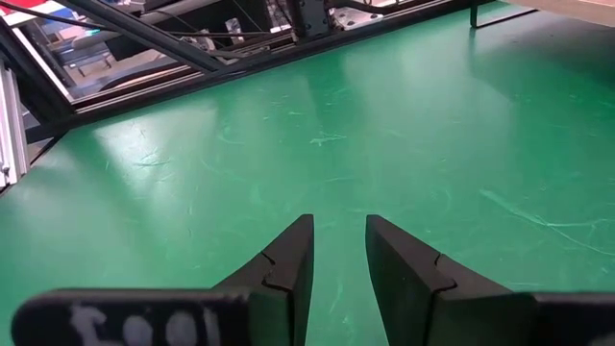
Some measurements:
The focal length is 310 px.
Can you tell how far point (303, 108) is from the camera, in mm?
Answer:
The estimated depth of point (303, 108) from the camera is 287 millimetres.
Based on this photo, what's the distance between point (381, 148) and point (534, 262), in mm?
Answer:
Point (381, 148) and point (534, 262) sit about 110 millimetres from each other.
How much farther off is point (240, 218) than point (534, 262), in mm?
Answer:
Subtracting the depth of point (534, 262) from that of point (240, 218) gives 66 millimetres.
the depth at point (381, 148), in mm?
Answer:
From the viewpoint of this photo, point (381, 148) is 211 millimetres away.
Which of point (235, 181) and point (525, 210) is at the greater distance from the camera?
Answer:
Out of point (235, 181) and point (525, 210), the one further from the camera is point (235, 181).
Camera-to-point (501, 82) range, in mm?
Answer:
The depth of point (501, 82) is 238 millimetres.
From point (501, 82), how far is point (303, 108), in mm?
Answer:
distance from point (501, 82) to point (303, 108) is roughly 162 millimetres
